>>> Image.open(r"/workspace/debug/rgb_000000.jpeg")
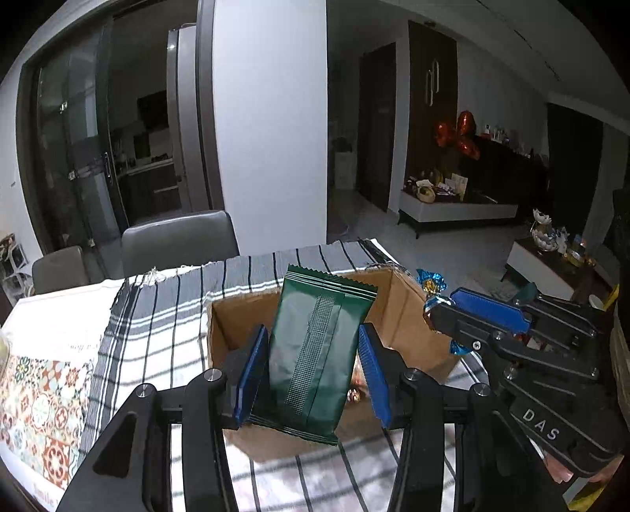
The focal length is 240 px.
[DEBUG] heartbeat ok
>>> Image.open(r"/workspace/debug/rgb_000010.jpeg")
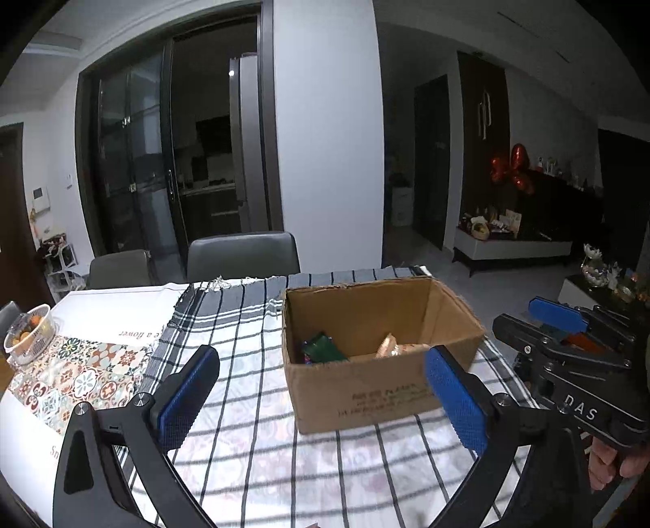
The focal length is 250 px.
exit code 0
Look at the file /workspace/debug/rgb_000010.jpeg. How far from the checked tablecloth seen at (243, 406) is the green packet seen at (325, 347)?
160 mm

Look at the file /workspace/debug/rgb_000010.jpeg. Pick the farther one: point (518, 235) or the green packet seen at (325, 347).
point (518, 235)

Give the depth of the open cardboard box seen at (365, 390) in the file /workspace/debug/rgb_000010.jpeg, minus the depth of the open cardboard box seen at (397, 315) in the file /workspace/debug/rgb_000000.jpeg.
-62 mm

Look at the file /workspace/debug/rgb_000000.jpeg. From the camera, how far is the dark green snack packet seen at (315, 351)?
115 mm

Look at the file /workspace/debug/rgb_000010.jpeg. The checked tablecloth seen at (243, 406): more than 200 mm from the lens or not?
yes

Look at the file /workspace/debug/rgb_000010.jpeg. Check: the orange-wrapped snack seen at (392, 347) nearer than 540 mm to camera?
yes

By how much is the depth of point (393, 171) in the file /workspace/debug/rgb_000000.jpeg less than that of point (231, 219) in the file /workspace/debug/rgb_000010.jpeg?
748 mm

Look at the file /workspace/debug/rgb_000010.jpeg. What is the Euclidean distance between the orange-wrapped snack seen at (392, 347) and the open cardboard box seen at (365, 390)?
152 mm

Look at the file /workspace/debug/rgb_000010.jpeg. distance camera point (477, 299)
1793 mm

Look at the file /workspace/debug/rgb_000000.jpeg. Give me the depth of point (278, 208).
1355 mm

